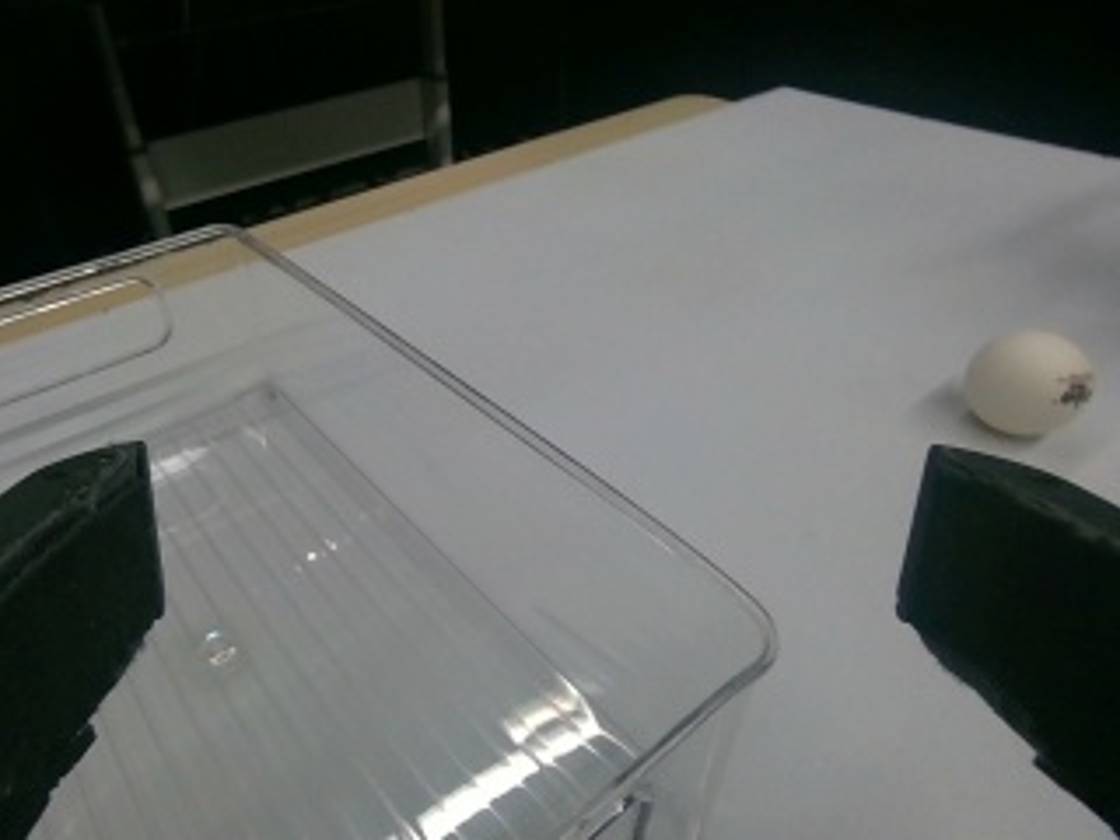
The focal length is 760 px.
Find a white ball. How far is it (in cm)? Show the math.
Location: (1030, 376)
Edges: (990, 421), (1069, 342)
Size in pixels = sqrt((1069 - 990)^2 + (421 - 342)^2) = 112 px
True size ≈ 4.0 cm
Distance = focal length * true size / size in pixels = 760 * 4.0 / 112 = 27.1 cm
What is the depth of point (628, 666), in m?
0.231
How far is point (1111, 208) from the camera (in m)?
0.461
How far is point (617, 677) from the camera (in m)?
0.229
